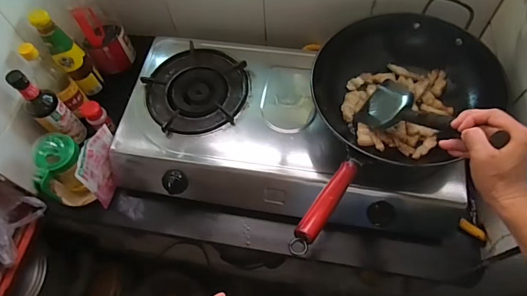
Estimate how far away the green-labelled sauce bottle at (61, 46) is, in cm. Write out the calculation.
Edge pixels: (28, 13), (101, 90)
Physical size ≈ 23.1 cm
Apparent size = √((101 - 28)² + (90 - 13)²) = 106 px
Focal length ≈ 380 px
Distance from the camera = focal length × physical size / apparent size = 380 × 23.1 / 106 = 82.8 cm
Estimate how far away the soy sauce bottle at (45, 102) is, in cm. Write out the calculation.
Edge pixels: (9, 71), (81, 143)
Physical size ≈ 21.0 cm
Apparent size = √((81 - 9)² + (143 - 71)²) = 102 px
Distance from the camera = focal length × physical size / apparent size = 380 × 21.0 / 102 = 78.2 cm
